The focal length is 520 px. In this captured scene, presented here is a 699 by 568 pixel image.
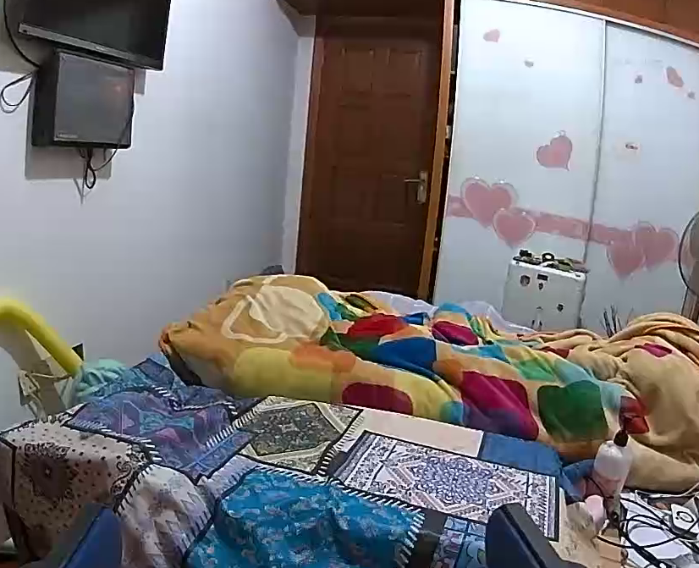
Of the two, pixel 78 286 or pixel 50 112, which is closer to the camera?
pixel 50 112

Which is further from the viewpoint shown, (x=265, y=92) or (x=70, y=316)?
(x=265, y=92)

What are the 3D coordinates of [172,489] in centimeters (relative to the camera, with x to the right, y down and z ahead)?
(-22.3, 25.5, 58.8)

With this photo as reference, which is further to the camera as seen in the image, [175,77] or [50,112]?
[175,77]

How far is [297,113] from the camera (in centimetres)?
334.4

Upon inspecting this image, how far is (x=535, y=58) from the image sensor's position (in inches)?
95.18

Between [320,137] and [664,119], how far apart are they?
2.119 meters

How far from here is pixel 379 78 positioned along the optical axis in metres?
3.185

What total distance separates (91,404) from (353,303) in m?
0.976

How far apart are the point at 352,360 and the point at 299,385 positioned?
122mm

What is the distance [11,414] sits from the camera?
126.6 centimetres

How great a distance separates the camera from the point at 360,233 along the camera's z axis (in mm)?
3358

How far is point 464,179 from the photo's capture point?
2595mm

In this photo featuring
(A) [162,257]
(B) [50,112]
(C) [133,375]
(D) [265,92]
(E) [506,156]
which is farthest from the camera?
(D) [265,92]

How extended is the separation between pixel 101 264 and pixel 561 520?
163.1cm

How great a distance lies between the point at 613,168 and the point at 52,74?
2486 millimetres

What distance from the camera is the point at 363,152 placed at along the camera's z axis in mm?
3284

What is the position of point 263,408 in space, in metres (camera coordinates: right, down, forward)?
(-0.152, 0.220, 0.895)

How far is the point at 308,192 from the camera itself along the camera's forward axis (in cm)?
341.4

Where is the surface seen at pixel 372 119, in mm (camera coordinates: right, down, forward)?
(161, -1064, 3239)

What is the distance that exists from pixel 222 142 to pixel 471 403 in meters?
1.961

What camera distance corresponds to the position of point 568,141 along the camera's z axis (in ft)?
8.039

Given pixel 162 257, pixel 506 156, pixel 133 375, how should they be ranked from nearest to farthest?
1. pixel 133 375
2. pixel 162 257
3. pixel 506 156
